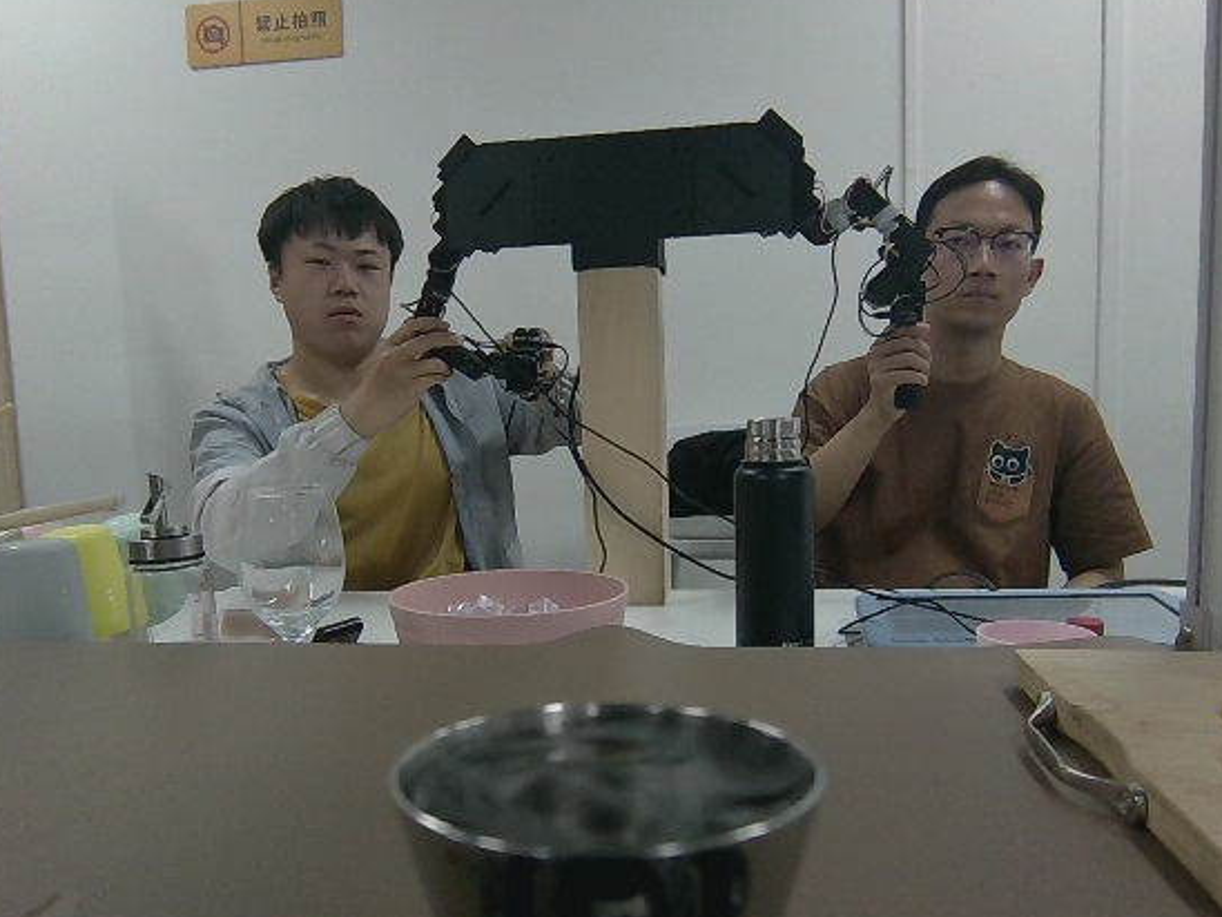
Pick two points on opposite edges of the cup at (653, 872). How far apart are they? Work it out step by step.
Real size ≈ 5.2 cm
Opposite edges: (420, 872), (794, 872)
Size in the image = 794 - 420 = 374 px
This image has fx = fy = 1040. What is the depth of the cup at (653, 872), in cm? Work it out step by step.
Distance from the camera = focal length * real size / size in the image = 1040 * 5.2 / 374 = 14.5 cm
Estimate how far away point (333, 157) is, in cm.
252.8
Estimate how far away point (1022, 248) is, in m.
1.47
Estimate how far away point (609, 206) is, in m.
1.18
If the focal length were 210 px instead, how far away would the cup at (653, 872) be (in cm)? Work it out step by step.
Distance from the camera = focal length * real size / size in the image = 210 * 5.2 / 374 = 2.9 cm
